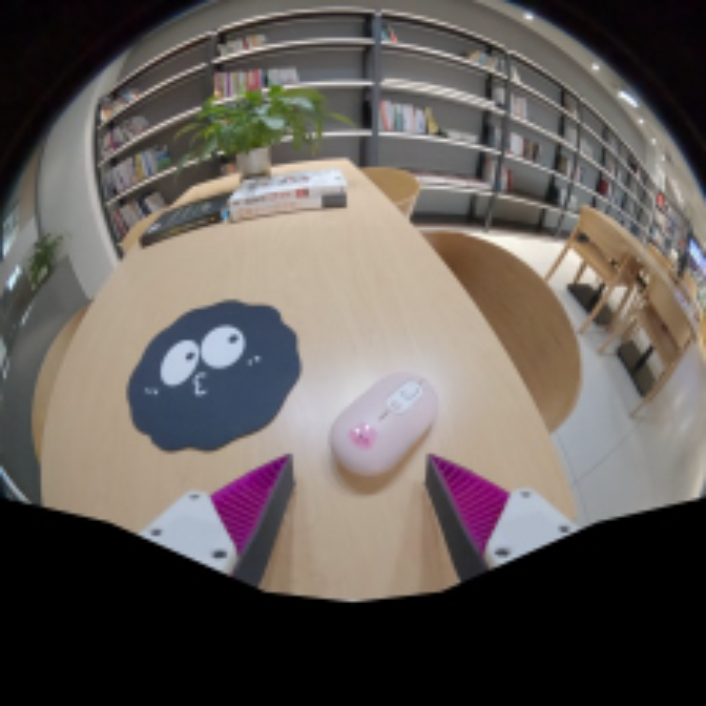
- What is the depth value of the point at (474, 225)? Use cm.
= 224.9
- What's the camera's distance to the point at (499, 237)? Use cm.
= 221.5
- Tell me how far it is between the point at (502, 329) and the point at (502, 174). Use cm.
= 238.9
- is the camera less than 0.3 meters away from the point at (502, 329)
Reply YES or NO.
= NO.
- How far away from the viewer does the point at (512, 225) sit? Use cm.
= 238.1
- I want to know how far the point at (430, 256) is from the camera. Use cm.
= 41.5
